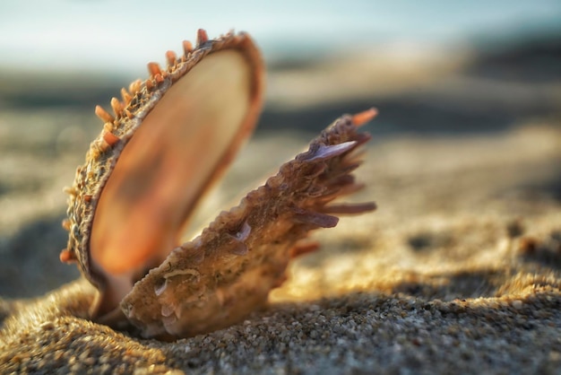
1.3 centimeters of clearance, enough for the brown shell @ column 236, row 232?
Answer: Nope.
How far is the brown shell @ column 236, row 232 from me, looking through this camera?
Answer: 9.2 centimeters.
